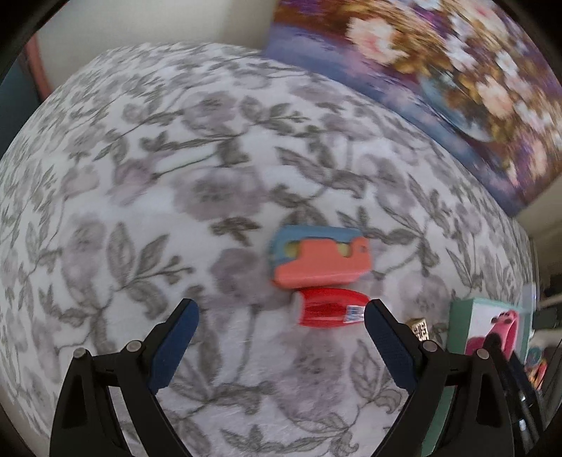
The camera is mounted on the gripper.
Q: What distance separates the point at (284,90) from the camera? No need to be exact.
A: 22 cm
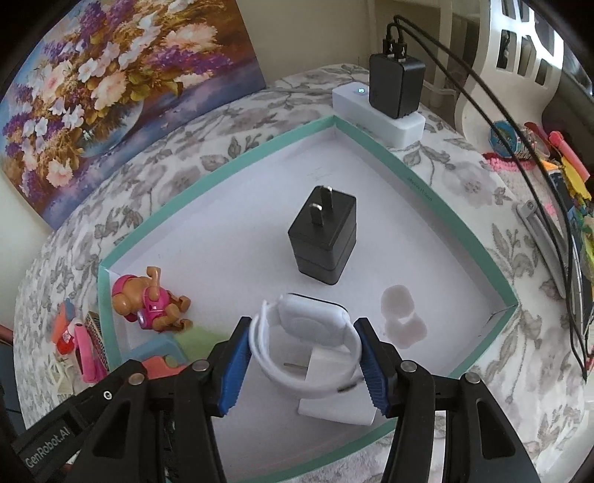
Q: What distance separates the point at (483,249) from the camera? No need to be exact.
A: 12 cm
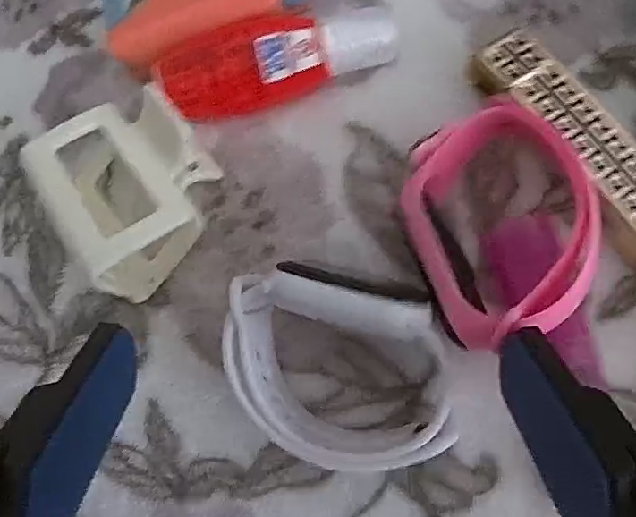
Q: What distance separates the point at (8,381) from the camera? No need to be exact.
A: 16 cm
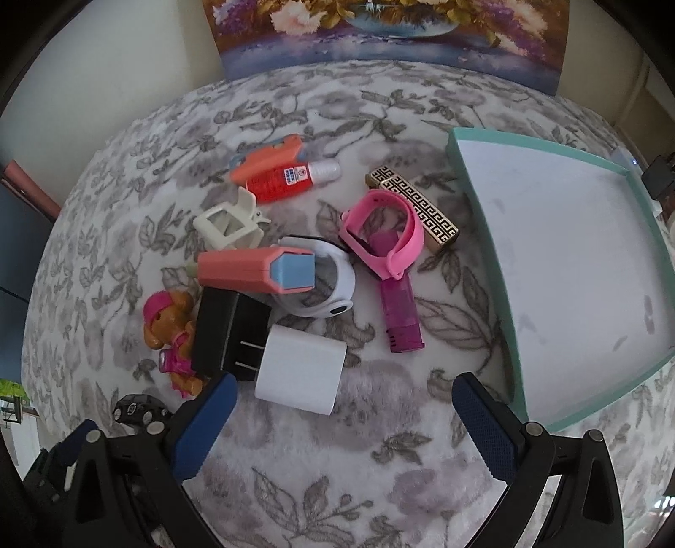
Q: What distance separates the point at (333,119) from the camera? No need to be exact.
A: 23 cm
